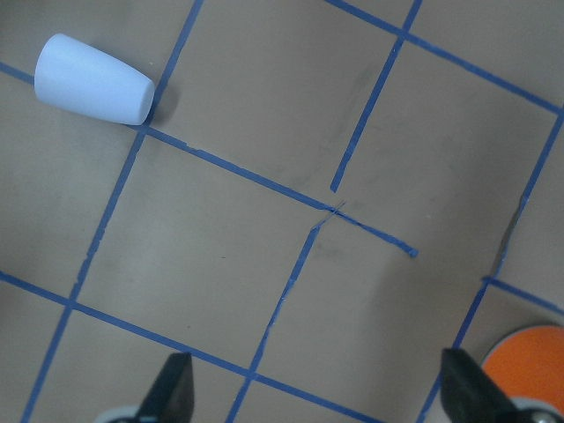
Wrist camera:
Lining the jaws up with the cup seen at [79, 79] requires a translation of 22.7 centimetres to the left and 16.8 centimetres up.
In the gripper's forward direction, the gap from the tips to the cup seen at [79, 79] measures 28.2 centimetres.
